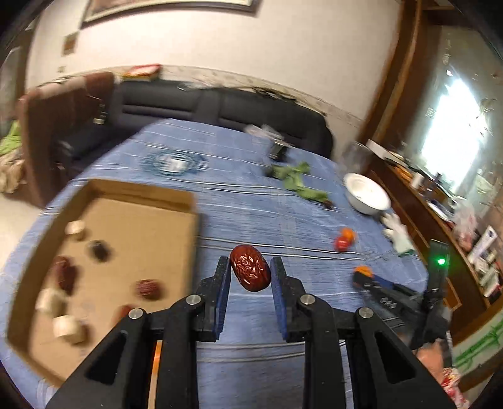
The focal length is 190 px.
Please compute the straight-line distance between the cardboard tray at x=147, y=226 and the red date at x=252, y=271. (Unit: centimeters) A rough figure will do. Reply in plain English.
The red date at x=252, y=271 lies at a distance from the cardboard tray at x=147, y=226 of about 21 cm.
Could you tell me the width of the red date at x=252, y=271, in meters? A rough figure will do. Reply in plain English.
The red date at x=252, y=271 has a width of 0.02 m.
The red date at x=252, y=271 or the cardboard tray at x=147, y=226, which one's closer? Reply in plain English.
Of the cardboard tray at x=147, y=226 and the red date at x=252, y=271, the camera is closer to the red date.
